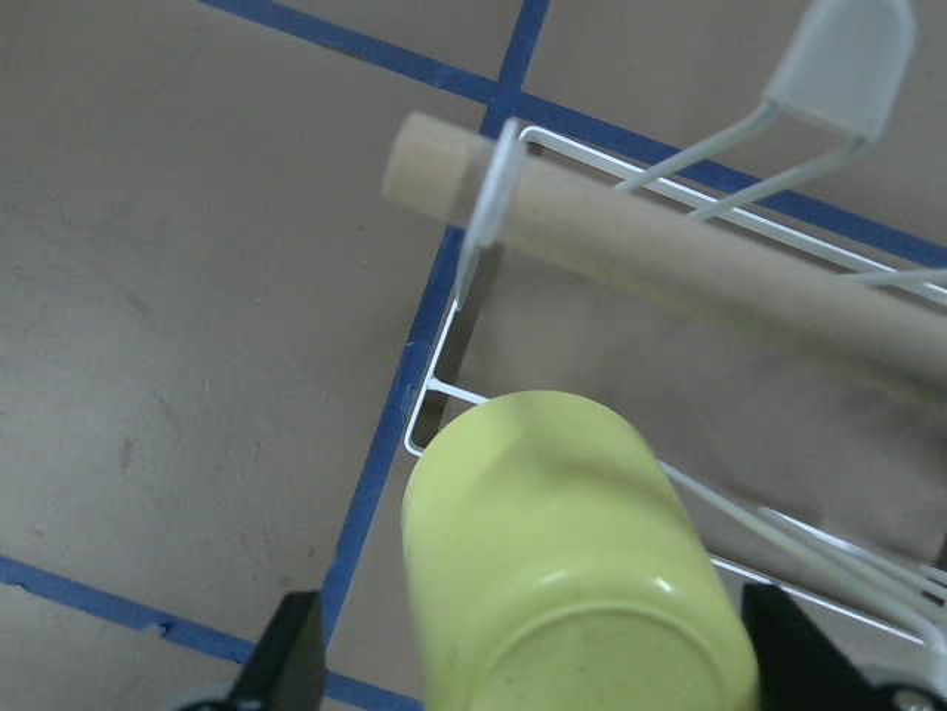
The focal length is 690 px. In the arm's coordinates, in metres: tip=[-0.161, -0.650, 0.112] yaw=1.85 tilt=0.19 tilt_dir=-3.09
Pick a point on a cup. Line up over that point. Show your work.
Cup: at (570, 578)
Spot straight below the gripper: (527, 603)
Gap right in the image ≈ 0.002 m
Gap up in the image ≈ 0.018 m
Image right, in the arm's axes = (cos(yaw), sin(yaw)) = (cos(1.85), sin(1.85)) = (-0.276, 0.961)
Image up, in the arm's axes = (-sin(yaw), cos(yaw)) = (-0.961, -0.276)
Move = gap right × image right + gap up × image up = 0.002 × (-0.276, 0.961) + 0.018 × (-0.961, -0.276) = (-0.018, -0.003) m
Goal = tip + move = (-0.161, -0.650) + (-0.018, -0.003) = (-0.179, -0.653) m
Length of the move = √((-0.018)² + (-0.003)²) = 0.018 m
Already lined up (within 0.02 m)? 0.018 < 0.02, so yes
